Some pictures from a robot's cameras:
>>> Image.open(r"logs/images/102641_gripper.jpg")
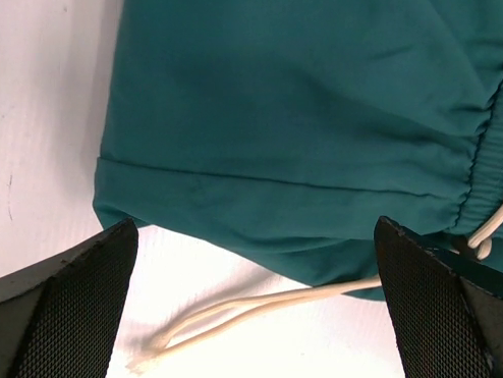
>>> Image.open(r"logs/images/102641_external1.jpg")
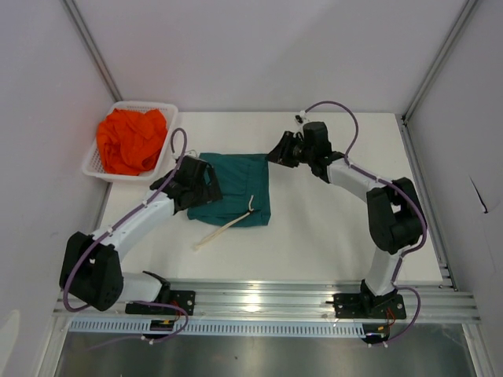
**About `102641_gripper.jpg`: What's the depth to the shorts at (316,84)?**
roughly 20.9 centimeters

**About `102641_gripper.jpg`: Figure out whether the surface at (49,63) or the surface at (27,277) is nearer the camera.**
the surface at (27,277)

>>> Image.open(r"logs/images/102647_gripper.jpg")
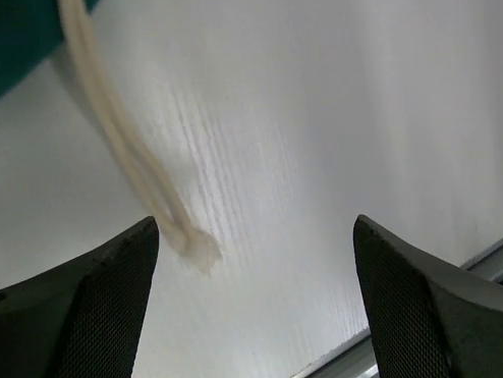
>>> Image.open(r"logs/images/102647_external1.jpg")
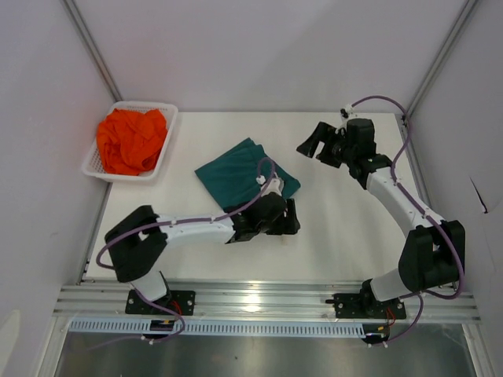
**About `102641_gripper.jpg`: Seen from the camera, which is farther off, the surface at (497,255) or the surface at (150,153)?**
the surface at (497,255)

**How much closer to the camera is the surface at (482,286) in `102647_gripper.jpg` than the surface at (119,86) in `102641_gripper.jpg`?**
11.3 centimeters

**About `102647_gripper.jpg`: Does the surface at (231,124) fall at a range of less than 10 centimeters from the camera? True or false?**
false

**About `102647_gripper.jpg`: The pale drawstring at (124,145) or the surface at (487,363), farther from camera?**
the pale drawstring at (124,145)

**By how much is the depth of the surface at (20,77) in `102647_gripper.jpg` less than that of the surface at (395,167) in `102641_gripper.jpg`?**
5.7 centimeters

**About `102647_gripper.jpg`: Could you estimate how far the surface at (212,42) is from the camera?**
roughly 19.8 centimeters

